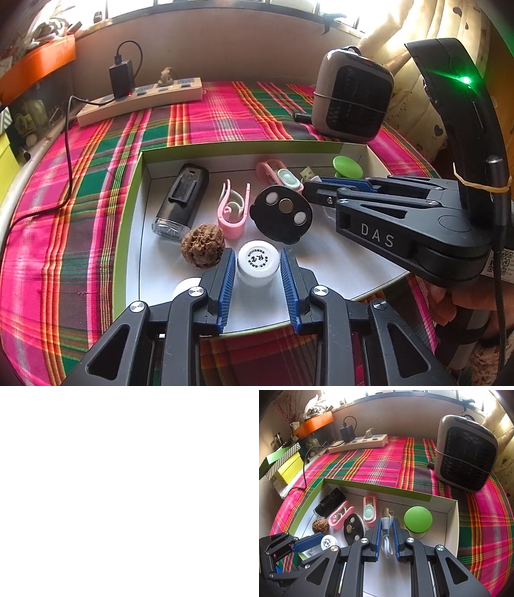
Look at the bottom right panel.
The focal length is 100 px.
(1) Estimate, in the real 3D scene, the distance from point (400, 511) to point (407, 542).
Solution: 2.8 in
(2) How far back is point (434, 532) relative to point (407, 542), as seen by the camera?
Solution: 1.7 in
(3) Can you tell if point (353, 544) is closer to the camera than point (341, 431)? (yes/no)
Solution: yes
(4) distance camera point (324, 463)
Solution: 11.9 in
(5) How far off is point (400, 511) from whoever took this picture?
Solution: 5.7 in
